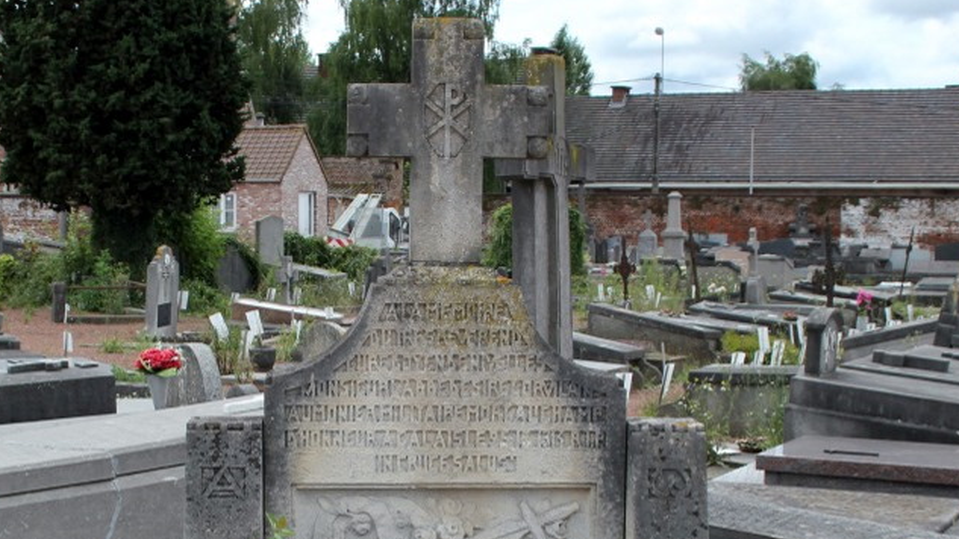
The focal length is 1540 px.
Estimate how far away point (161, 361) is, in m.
11.211
